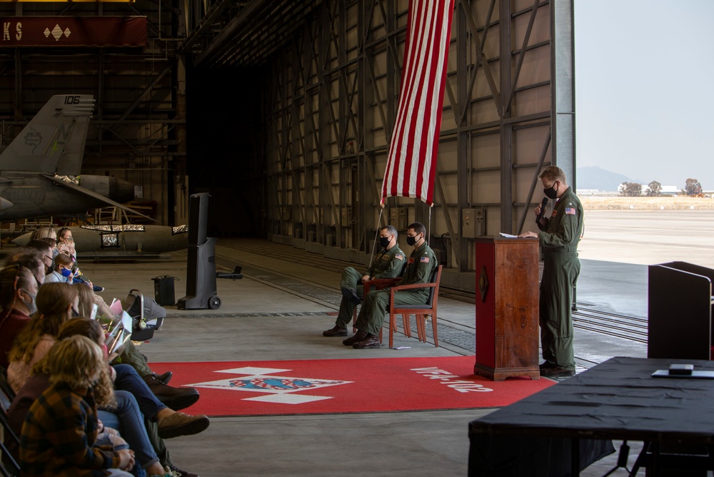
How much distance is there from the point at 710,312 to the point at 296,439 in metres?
2.41

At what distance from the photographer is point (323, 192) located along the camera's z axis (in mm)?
22797

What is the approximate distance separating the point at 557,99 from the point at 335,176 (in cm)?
1191

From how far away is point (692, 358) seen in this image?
12.9ft

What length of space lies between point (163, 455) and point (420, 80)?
635 centimetres

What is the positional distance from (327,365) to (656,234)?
888 inches

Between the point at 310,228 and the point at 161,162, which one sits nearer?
the point at 310,228

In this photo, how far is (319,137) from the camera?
22766mm

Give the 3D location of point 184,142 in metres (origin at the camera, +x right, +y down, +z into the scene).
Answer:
(-6.59, -3.66, 29.89)

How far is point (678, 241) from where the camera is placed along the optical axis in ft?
75.8

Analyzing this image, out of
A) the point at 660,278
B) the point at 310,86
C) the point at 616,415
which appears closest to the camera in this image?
the point at 616,415

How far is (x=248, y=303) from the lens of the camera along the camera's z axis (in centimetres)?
1182

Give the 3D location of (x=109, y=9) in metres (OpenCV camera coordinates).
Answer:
(-9.48, -8.75, 29.95)

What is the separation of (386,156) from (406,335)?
906 cm

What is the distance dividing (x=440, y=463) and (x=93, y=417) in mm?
1984

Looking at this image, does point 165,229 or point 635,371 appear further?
point 165,229

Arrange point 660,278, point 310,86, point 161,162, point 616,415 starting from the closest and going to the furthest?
1. point 616,415
2. point 660,278
3. point 310,86
4. point 161,162

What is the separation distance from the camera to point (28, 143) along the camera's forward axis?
2002 cm

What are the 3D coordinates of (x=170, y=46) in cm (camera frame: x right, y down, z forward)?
(-714, -732, 2991)

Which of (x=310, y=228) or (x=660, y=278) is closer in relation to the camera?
(x=660, y=278)

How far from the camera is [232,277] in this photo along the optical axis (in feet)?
39.1

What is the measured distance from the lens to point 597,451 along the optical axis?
359 cm

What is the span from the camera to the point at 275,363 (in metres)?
7.15
